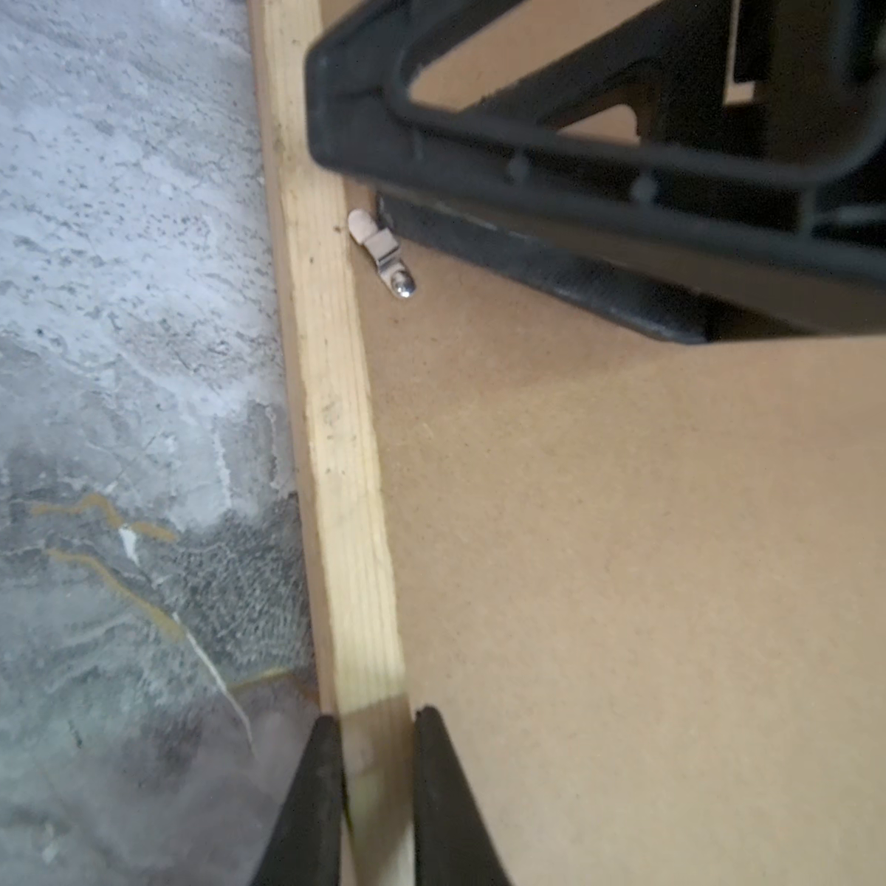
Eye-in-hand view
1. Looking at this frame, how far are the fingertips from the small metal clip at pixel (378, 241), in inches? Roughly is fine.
4 in
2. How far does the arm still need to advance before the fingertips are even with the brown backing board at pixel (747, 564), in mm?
44 mm
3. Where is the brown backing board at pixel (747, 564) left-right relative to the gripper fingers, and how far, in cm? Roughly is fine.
right by 10 cm
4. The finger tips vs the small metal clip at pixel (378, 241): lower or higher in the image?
lower
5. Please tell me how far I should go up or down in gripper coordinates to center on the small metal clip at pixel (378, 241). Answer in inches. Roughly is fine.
up by 3 in
